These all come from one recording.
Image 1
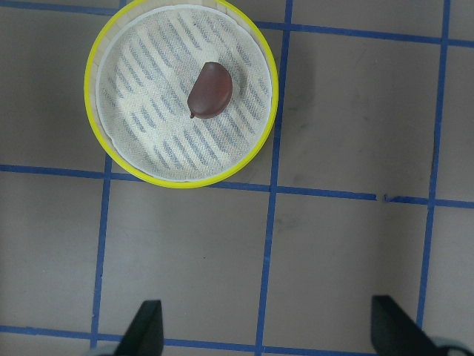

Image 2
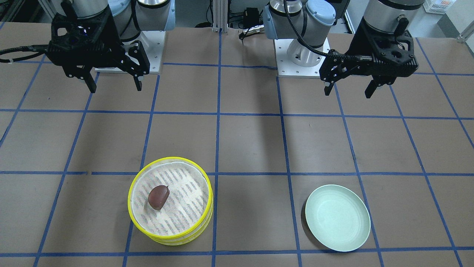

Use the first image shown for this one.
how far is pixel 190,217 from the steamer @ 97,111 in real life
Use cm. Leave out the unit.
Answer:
19.6
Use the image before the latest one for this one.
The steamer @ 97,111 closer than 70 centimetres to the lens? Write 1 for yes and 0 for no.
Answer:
1
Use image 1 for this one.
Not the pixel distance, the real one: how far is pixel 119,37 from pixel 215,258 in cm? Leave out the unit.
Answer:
32.4
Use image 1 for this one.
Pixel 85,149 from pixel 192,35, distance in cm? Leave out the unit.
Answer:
23.2
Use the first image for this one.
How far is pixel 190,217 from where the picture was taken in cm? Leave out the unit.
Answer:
50.7
